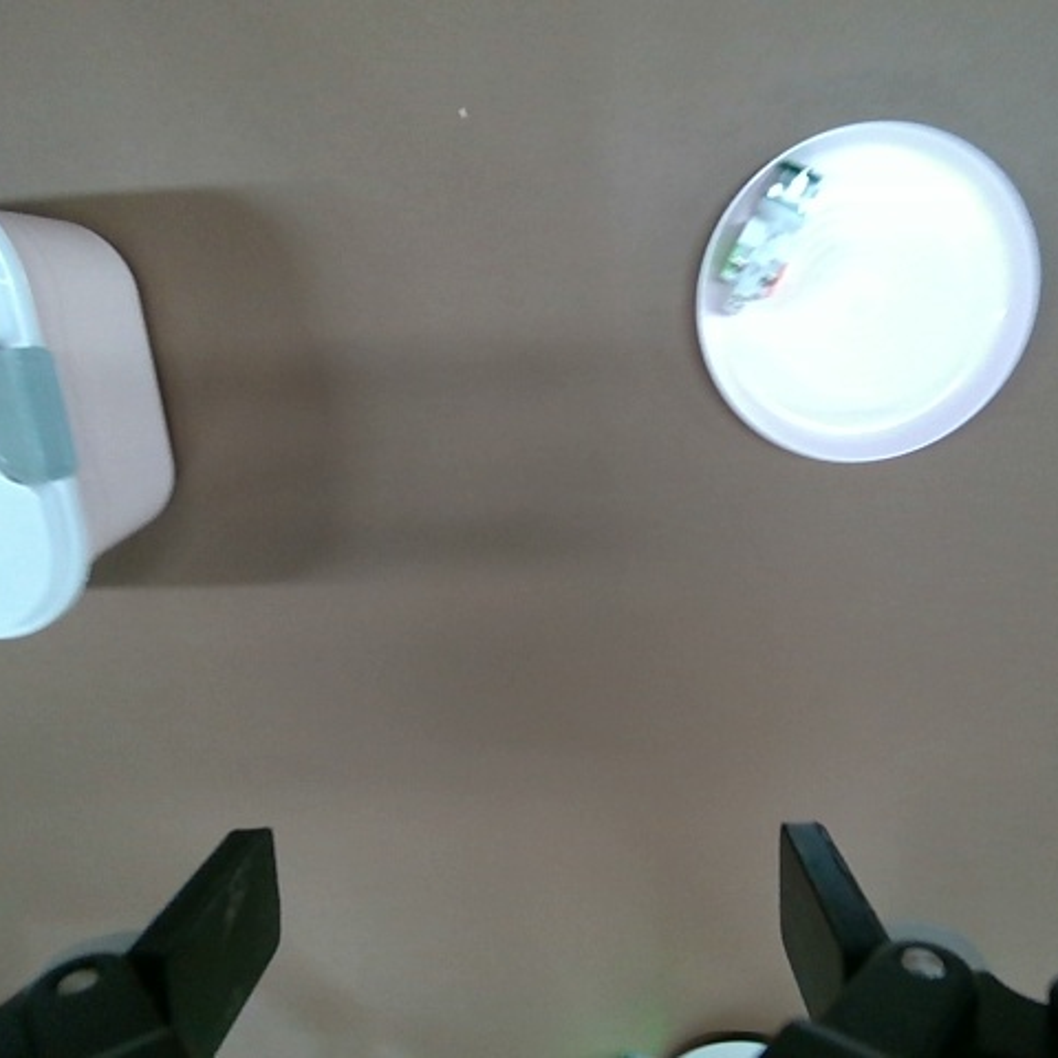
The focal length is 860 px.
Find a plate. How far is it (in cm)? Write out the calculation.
Pixel: (871, 265)
Edge pixels: (754, 177), (982, 404)
Apparent span = √((982 − 754)² + (404 − 177)²) = 322 px
Physical span ≈ 18.4 cm
Distance = focal length × physical span / apparent span = 860 × 18.4 / 322 = 49.1 cm
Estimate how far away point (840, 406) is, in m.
0.510
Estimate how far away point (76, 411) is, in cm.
44.4
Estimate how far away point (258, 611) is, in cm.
60.0
